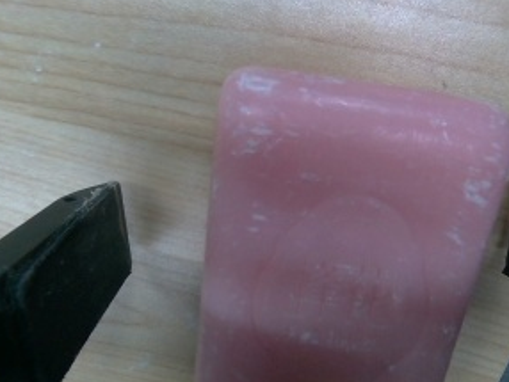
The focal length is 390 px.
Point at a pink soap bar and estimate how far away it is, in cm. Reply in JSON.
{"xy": [356, 237], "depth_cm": 6.7}
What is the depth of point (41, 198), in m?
0.096
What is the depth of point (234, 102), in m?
0.058
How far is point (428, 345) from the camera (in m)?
0.074
